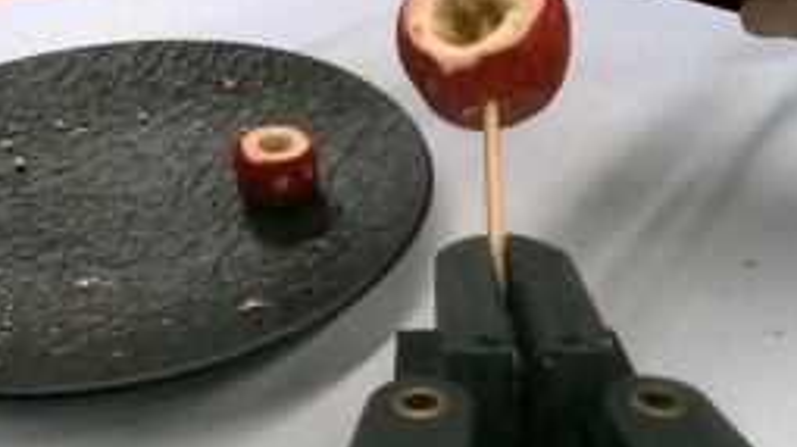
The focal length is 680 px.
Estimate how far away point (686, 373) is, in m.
0.208
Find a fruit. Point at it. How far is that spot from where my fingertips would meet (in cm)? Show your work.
Where the fingertips would meet: pixel (483, 301), depth: about 11.4 cm
Fruit: pixel (482, 17), depth: about 11.0 cm
Ahead = object depth - fingertip depth = 11.0 - 11.4 = -0.4 cm
Right of the fingertips: about 0.0 cm
Down from the fingertips: about -4.6 cm
Total distance = sqrt(ahead^2 + right^2 + down^2) = sqrt((-0.4)^2 + 0.0^2 + (-4.6)^2) = 4.6 cm
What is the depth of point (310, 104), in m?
0.292
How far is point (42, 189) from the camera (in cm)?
24.2
